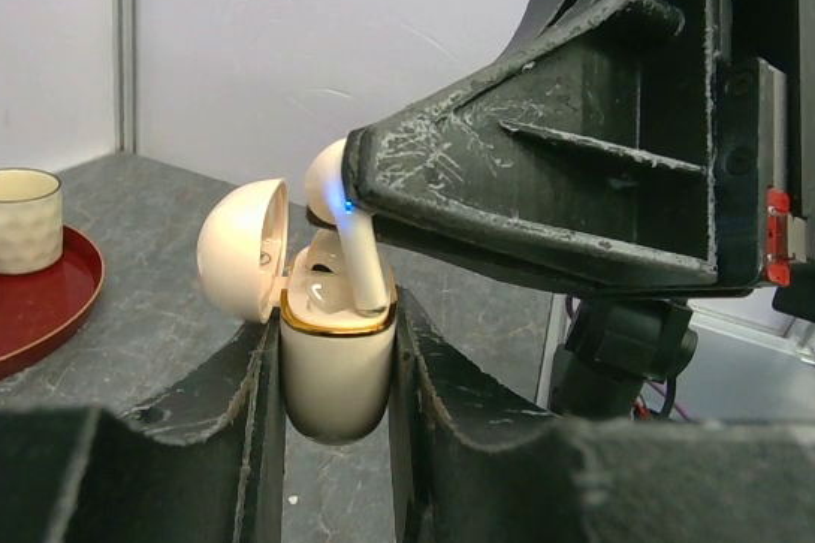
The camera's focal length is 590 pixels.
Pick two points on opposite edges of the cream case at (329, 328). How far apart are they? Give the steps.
Actual size ≈ 5.4 cm
Edges: (236, 188), (384, 410)
Apparent size = sqrt((384 - 236)^2 + (410 - 188)^2) = 267 px
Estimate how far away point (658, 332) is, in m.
0.442
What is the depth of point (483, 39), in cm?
73.6
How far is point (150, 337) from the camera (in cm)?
54.9
